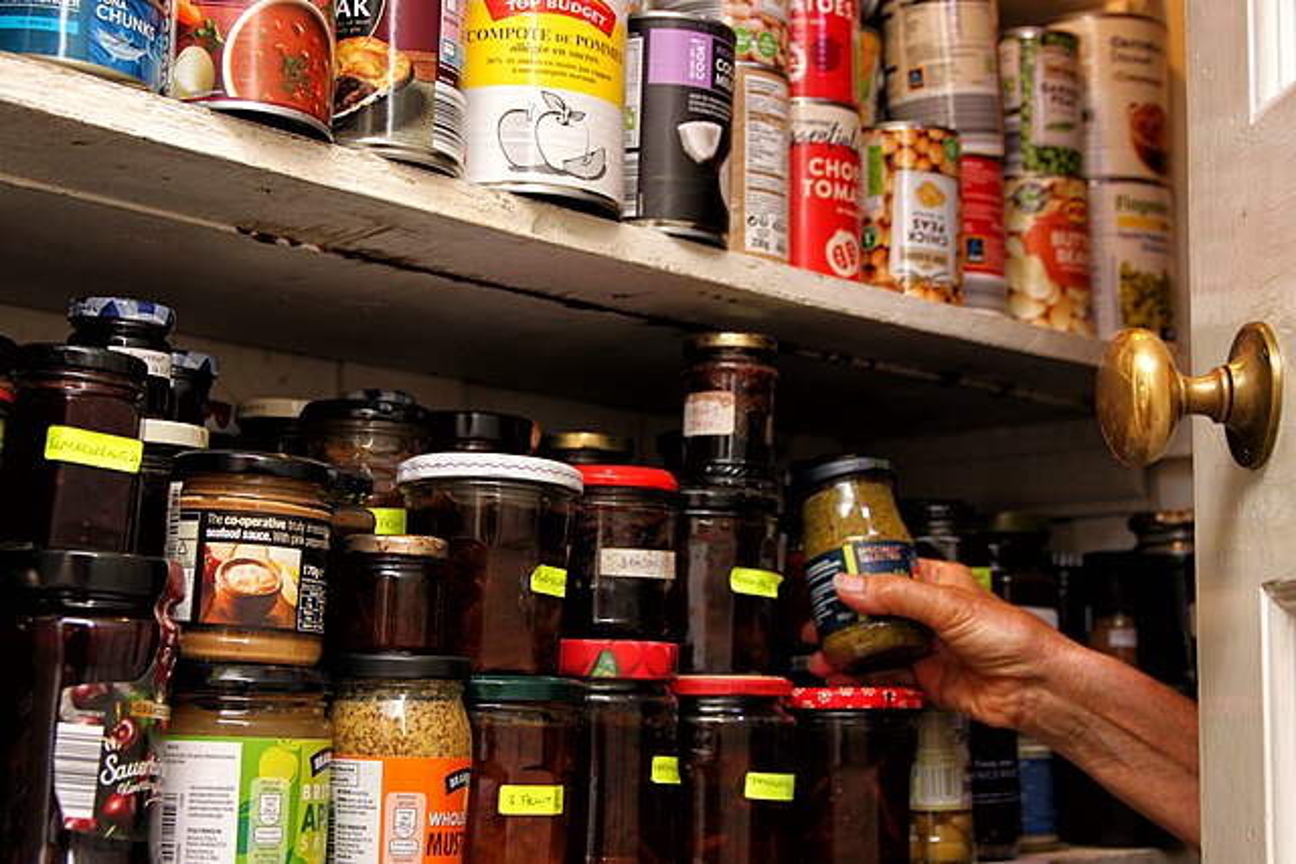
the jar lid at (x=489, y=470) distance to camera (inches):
46
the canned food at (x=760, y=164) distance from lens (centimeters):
134
